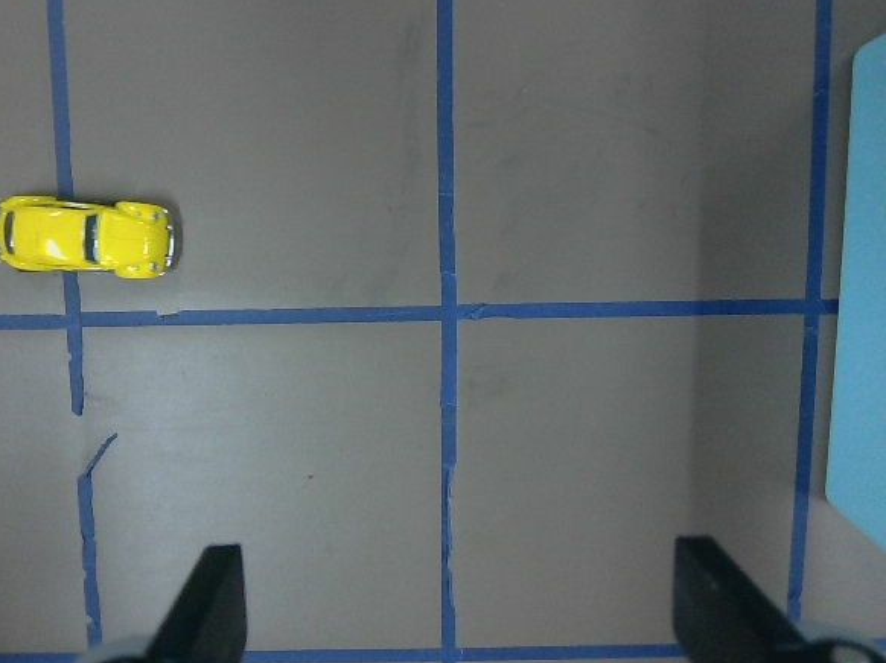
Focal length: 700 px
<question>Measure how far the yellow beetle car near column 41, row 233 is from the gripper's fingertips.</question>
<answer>around 36.5 centimetres</answer>
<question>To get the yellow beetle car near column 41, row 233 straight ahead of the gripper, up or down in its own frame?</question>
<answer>up</answer>
